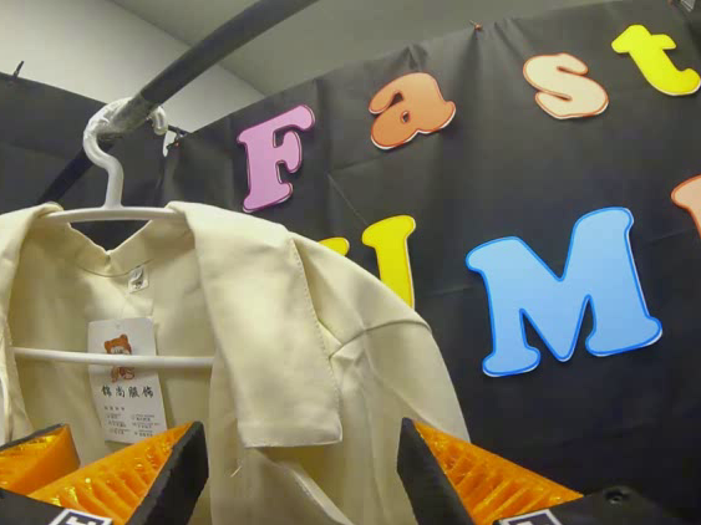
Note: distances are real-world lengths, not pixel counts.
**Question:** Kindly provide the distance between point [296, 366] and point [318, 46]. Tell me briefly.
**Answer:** It's about 104.7 in.

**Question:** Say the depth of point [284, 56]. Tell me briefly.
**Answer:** Its depth is about 91.5 in.

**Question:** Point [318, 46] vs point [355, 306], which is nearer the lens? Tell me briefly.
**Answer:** Point [355, 306], I think.

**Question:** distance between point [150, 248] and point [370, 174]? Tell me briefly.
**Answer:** Estimated: 29.9 in.

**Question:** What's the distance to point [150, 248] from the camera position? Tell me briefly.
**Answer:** It's roughly 9.4 in from the lens.

